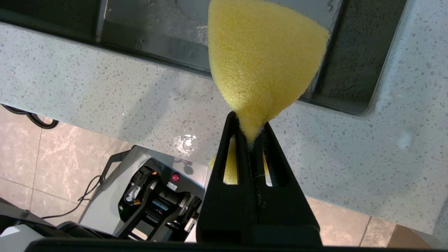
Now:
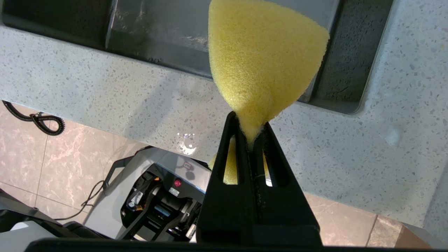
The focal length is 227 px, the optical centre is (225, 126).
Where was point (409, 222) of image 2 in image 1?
[418, 228]
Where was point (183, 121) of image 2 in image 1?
[181, 122]
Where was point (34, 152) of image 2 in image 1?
[28, 145]
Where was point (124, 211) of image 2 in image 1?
[122, 205]
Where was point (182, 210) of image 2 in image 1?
[180, 204]
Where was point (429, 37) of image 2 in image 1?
out of view
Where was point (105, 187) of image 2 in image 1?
[102, 182]
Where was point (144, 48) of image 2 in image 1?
[139, 41]
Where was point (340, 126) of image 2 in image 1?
[349, 128]
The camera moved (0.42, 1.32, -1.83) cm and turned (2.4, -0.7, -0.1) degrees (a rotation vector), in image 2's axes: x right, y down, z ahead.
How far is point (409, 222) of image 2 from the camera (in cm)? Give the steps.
Same point in image 1: (418, 228)
Lens distortion: small
Without the rotation = (418, 228) rotated by (-2.4, 0.7, 0.1) degrees = (427, 241)
Shift in y = 241 − 222 = 19 px
Pixels from centre = 241 − 126 = 115 px
Depth = (focal length × move down − pixels from centre × move ahead) / shift = (227 × 1.32 − 115 × (-1.83)) / 19 = (299.64 − (-210.45)) / 19 = 510.09 / 19 = 26.8 cm
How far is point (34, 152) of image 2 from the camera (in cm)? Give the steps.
Same point in image 1: (28, 145)
Lens distortion: small
Without the rotation = (28, 145) rotated by (-2.4, 0.7, 0.1) degrees = (32, 154)
Shift in x = 32 − 34 = -2 px, too small to triangulate
Depth by eye ≈ 139.2 cm
